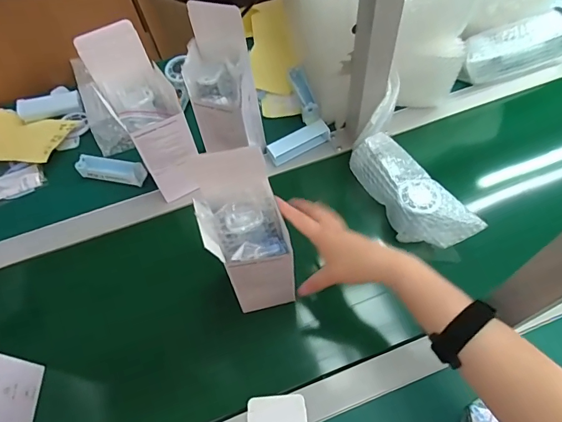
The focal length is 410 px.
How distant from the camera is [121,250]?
74.5cm

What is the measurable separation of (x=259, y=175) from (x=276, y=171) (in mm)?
251

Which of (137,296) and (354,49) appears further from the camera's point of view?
(137,296)

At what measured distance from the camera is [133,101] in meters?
0.504

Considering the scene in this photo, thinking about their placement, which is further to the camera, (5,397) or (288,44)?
(288,44)

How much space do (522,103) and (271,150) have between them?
1.946 ft

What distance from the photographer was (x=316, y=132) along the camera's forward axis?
25.86 inches

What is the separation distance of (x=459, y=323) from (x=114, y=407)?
60.0cm

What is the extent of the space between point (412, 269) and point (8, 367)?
1.472 feet

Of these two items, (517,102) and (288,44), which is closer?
(288,44)

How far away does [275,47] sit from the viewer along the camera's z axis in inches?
30.25

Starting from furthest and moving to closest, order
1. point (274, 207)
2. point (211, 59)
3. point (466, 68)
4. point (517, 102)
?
point (517, 102) → point (466, 68) → point (211, 59) → point (274, 207)

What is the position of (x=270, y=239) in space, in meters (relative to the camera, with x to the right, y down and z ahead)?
(-0.011, 0.031, 0.452)

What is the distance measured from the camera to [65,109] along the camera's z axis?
28.86 inches

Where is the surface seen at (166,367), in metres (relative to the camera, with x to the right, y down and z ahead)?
(-0.205, 0.281, 0.749)

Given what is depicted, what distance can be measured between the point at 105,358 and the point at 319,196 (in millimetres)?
518

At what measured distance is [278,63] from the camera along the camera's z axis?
76.8 centimetres

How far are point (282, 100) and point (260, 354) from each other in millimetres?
471

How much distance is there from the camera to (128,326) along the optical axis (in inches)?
29.04

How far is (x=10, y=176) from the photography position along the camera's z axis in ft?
2.172

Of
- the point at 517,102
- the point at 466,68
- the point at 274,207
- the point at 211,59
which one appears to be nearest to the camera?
the point at 274,207

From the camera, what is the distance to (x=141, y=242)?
760 mm

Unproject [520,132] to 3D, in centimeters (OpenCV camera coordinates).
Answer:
(52.3, -17.2, 89.5)
